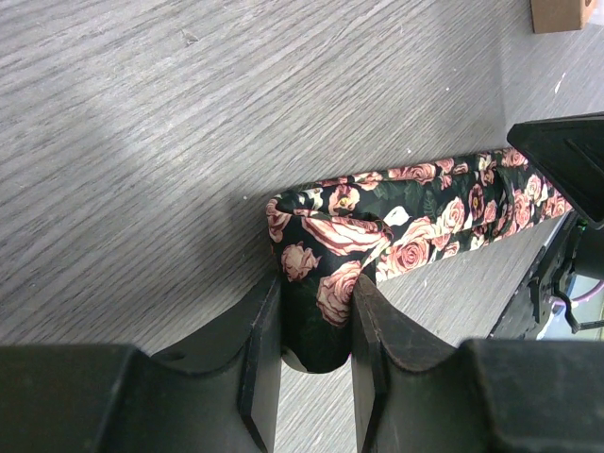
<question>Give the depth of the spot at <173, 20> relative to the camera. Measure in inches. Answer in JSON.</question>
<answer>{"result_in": 4.5}</answer>
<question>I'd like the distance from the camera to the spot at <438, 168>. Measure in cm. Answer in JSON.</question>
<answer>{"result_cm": 21.3}</answer>
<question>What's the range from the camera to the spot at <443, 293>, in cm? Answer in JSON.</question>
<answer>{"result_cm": 26.7}</answer>
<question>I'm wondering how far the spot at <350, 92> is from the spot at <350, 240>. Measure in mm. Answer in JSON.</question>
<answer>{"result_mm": 72}</answer>
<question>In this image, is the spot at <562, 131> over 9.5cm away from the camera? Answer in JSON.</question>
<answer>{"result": true}</answer>
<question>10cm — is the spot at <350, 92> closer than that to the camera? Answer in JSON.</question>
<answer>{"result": false}</answer>
